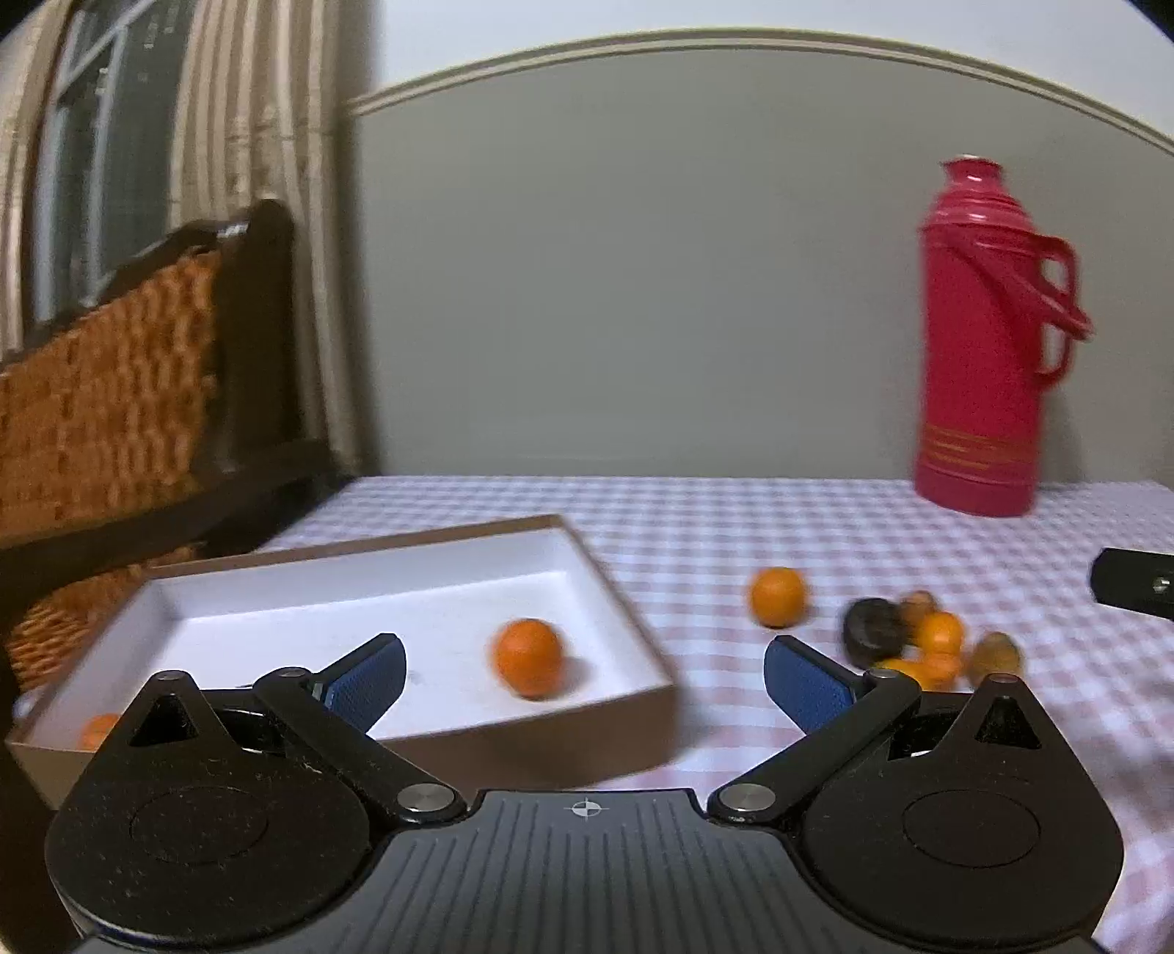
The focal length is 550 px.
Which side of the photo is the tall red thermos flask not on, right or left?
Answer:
Left.
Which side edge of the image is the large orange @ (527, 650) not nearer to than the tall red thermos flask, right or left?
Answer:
Right.
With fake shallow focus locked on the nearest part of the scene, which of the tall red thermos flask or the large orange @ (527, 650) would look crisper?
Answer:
The large orange.
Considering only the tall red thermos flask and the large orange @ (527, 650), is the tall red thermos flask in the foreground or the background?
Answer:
The background.
